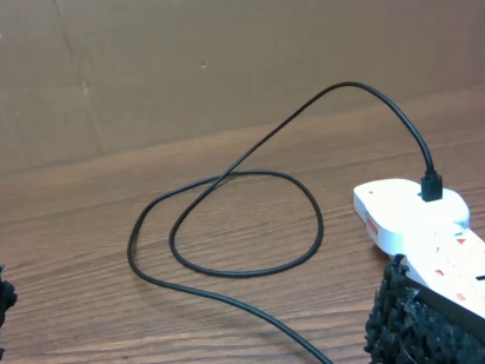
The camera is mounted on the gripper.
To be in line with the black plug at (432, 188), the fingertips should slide 18.0 cm right.
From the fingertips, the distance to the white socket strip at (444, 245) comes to 27.7 cm.
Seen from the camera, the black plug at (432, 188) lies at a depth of 28.7 cm.
